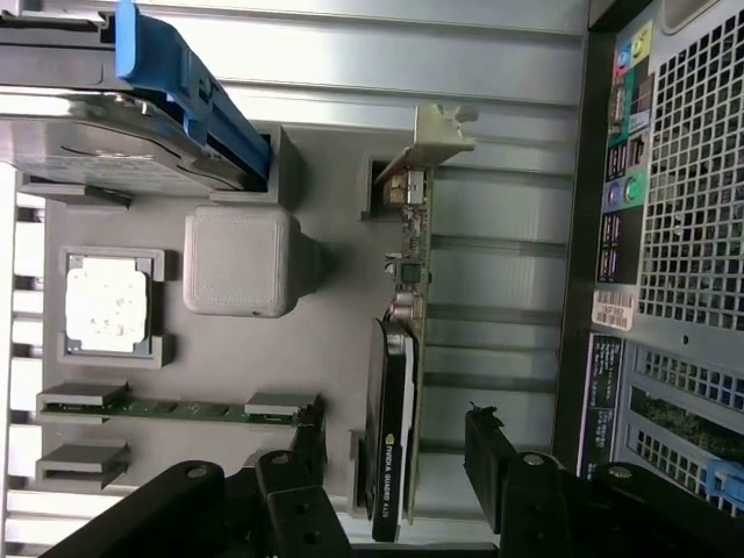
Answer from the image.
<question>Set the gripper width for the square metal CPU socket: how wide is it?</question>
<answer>4.8 centimeters</answer>
